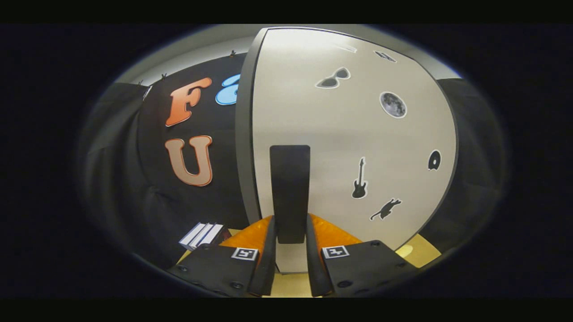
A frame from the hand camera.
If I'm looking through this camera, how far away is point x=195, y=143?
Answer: ~0.628 m
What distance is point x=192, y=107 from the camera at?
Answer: ~0.585 m
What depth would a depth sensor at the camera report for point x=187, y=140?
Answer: ~0.622 m
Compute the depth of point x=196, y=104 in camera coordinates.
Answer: ~0.584 m
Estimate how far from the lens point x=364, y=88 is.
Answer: ~0.134 m
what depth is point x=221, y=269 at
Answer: ~0.054 m
